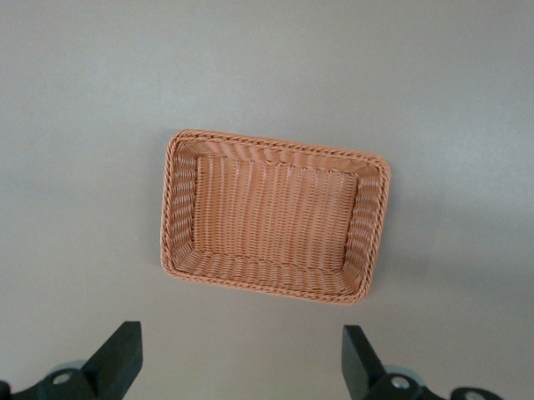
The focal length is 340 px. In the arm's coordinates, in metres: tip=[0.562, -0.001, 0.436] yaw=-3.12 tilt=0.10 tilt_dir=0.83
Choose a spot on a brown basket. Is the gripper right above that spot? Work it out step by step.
Brown basket: pixel (270, 215)
Spot straight below the gripper: (276, 210)
Gap right in the image ≈ -0.009 m
Gap up in the image ≈ -0.010 m
Image right, in the arm's axes = (cos(yaw), sin(yaw)) = (cos(-3.12), sin(-3.12)) = (-1.000, -0.022)
Image up, in the arm's axes = (-sin(yaw), cos(yaw)) = (0.022, -1.000)
Move = gap right * image right + gap up * image up = -0.009 * (-1.000, -0.022) + (-0.010) * (0.022, -1.000) = (0.009, 0.010) m
Target = tip + move = (0.562, -0.001) + (0.009, 0.010) = (0.571, 0.009) m
Length of the move = sqrt(0.009^2 + 0.010^2) = 0.013 m
Lined up (within 0.02 m)? 0.013 < 0.02, so yes
